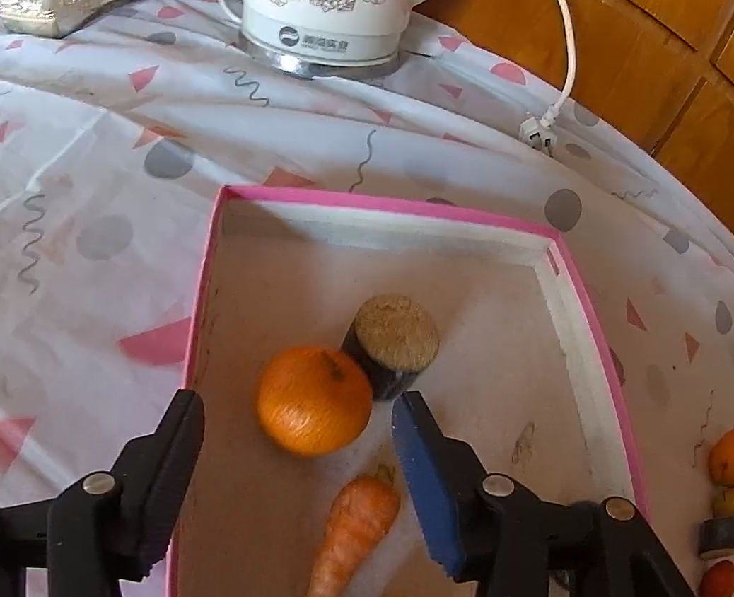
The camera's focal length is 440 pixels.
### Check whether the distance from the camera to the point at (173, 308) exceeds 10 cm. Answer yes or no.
yes

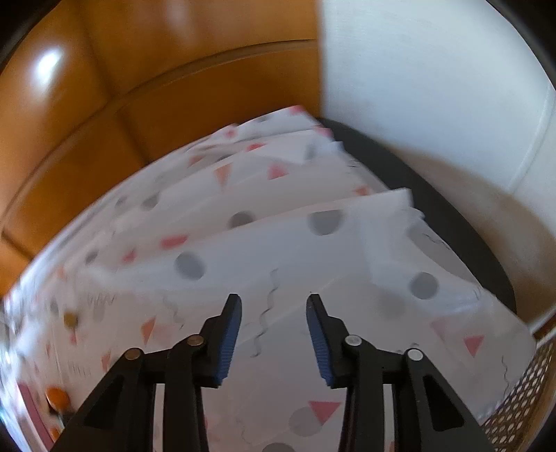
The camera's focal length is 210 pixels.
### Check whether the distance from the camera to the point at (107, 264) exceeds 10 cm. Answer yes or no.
yes

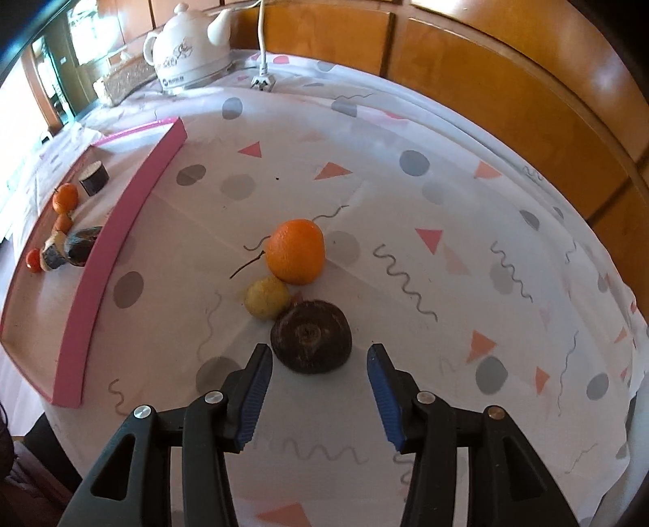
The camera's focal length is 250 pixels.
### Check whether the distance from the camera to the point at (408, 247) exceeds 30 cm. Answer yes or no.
no

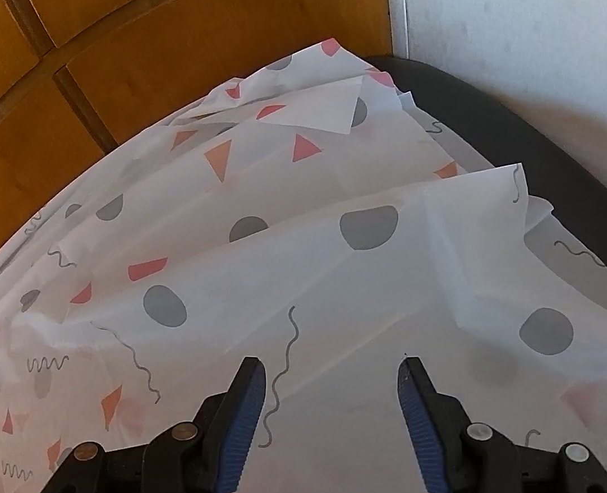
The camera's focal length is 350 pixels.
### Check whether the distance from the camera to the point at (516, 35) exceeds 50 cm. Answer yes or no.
no

